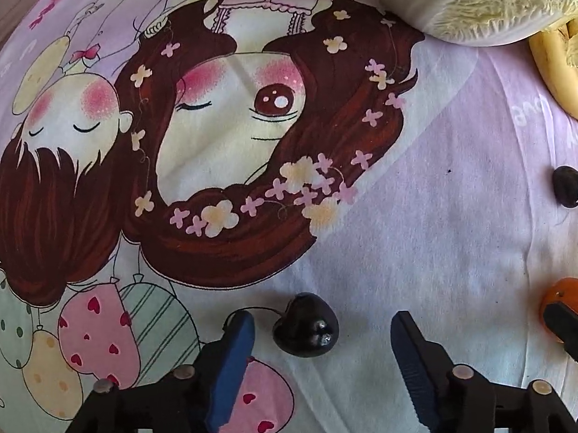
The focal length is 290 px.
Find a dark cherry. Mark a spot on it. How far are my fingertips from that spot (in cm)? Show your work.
Where the fingertips would meet: pixel (319, 317), depth ≈ 13.1 cm
Dark cherry: pixel (304, 331), depth ≈ 11.0 cm
Ahead = object depth - fingertip depth = 11.0 - 13.1 = -2.1 cm
Right of the fingertips ≈ -0.6 cm
Down from the fingertips ≈ 0.0 cm
Straight-line distance = √(ahead² + right² + down²) = √((-2.1)² + (-0.6)² + 0.0²) = 2.2 cm
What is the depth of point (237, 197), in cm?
12.7
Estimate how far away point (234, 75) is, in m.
0.125
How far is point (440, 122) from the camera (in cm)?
13.4
